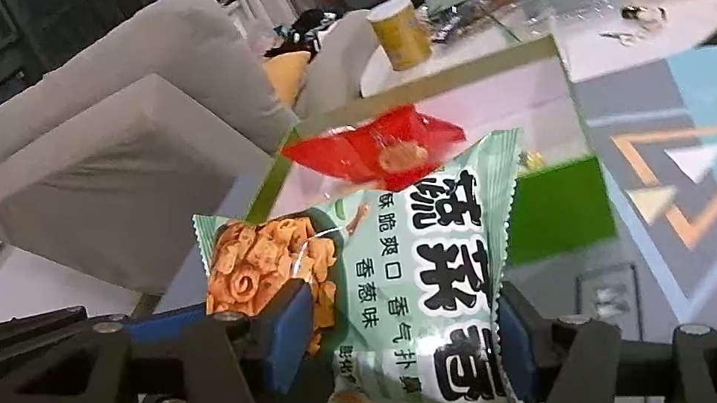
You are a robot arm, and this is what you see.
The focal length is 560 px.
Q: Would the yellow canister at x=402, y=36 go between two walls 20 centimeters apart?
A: yes
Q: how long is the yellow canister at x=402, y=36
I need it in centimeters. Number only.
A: 13.5
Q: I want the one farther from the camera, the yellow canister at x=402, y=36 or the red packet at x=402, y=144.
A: yellow canister
